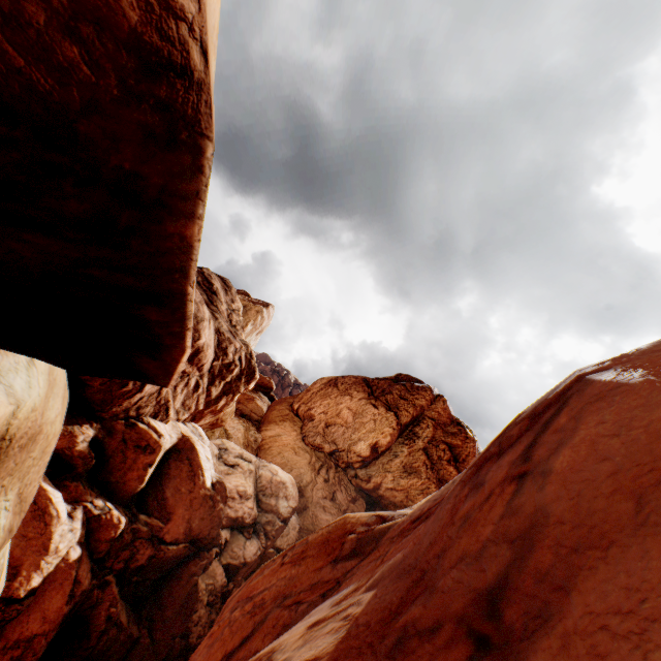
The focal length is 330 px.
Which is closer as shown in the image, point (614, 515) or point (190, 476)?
point (614, 515)

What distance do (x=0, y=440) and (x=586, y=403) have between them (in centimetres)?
552

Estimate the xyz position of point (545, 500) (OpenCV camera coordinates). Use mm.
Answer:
(1644, 1297, 2523)

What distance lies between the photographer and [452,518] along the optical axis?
3879 millimetres

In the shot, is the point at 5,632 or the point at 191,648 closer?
the point at 5,632

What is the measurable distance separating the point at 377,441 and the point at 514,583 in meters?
32.5

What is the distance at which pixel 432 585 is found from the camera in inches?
114

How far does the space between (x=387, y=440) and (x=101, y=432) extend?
24484 millimetres

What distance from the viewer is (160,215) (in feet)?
4.38

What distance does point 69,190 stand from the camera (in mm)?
1104

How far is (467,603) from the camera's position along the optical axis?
2.37m

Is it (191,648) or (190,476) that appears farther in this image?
(191,648)

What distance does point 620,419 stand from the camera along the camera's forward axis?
2.48m

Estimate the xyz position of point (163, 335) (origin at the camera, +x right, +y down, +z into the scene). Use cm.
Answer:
(-99, 3, 196)

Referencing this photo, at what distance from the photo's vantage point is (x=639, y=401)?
245 cm

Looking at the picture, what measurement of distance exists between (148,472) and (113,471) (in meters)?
1.51

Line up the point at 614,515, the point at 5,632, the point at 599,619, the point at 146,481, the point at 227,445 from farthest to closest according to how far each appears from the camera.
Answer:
the point at 227,445, the point at 146,481, the point at 5,632, the point at 614,515, the point at 599,619

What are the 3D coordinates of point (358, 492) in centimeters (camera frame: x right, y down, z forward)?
(331, 1883, 3850)

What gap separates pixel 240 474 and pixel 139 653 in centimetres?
1336

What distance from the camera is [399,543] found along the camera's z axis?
5812mm

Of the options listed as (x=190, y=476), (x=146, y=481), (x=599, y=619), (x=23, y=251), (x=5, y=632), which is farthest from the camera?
(x=190, y=476)

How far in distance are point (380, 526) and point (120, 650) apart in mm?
15643

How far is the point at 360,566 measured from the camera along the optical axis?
6.34 m
